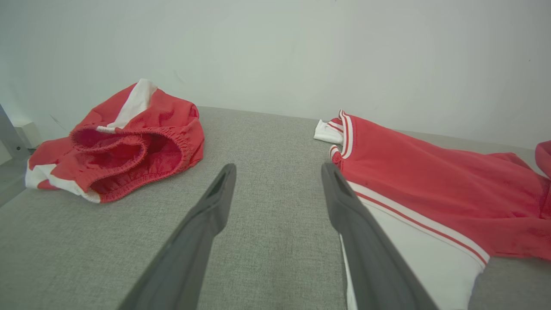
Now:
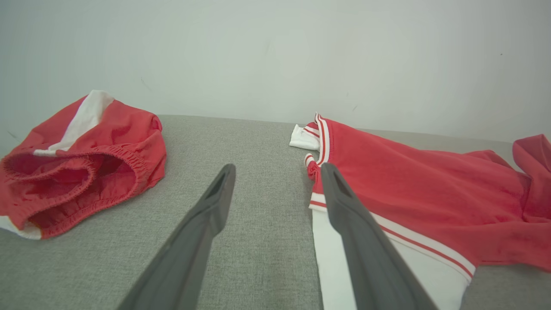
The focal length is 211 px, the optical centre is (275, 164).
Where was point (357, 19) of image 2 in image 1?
[384, 20]
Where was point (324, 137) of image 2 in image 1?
[348, 131]
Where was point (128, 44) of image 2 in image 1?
[165, 38]
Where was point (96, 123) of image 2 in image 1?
[145, 107]
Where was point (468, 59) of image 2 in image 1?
[496, 64]
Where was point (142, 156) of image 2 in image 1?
[186, 138]
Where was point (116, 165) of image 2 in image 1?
[161, 145]
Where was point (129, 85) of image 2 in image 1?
[163, 77]
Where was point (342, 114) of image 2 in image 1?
[363, 113]
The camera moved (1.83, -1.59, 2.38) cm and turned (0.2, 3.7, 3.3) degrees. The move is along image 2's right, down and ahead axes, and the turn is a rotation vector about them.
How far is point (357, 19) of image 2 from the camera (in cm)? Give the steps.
Match in image 1: (384, 20)
Lens distortion: small
With the camera's turn undone = (384, 20) rotated by (-0.2, -3.7, -3.3) degrees = (359, 20)
Parallax in x = 359 − 357 = 2 px, too small to triangulate
Depth by eye ≈ 50.4 cm
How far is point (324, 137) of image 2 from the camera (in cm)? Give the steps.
Match in image 1: (348, 131)
Lens distortion: small
With the camera's turn undone = (348, 131) rotated by (-0.2, -3.7, -3.3) degrees = (331, 129)
Parallax in y = 129 − 137 = -8 px, too small to triangulate
Depth by eye ≈ 32.5 cm
